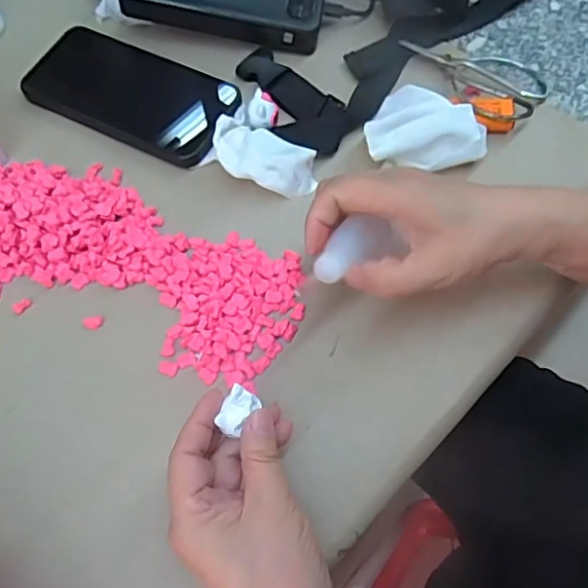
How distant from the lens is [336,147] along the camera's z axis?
16.65 inches

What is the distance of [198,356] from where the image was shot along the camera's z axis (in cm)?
34.9

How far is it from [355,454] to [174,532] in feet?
0.39

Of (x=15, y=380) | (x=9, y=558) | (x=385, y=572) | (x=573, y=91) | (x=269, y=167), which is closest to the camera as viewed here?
(x=9, y=558)

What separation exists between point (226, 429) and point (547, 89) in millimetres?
362

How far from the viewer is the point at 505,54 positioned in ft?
1.56

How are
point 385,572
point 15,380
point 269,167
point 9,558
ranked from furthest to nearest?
1. point 385,572
2. point 269,167
3. point 15,380
4. point 9,558

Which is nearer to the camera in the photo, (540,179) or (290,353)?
(290,353)

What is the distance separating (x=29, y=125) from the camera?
481mm

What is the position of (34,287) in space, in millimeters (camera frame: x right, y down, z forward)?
(-177, -1, 379)

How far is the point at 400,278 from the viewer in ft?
0.99

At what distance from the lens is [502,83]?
1.490 ft

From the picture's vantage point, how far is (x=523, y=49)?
479mm

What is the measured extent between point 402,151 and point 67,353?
0.26 metres

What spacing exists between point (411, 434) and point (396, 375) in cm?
3.9

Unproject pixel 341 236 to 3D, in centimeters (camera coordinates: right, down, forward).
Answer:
(2.6, -2.9, 31.9)

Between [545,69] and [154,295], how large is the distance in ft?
1.14

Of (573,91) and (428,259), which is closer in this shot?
(428,259)

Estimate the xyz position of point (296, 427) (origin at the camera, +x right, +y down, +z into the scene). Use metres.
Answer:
(0.001, 0.083, 0.329)

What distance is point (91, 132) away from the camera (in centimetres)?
44.3

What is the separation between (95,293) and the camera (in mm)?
376

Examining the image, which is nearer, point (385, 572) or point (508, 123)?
point (508, 123)

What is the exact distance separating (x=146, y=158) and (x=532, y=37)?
32.3cm
